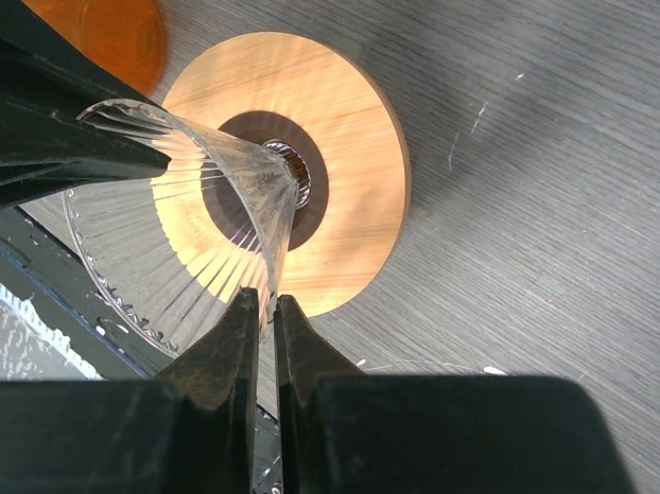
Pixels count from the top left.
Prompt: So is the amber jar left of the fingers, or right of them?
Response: left

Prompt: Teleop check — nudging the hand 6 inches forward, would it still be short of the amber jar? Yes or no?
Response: yes

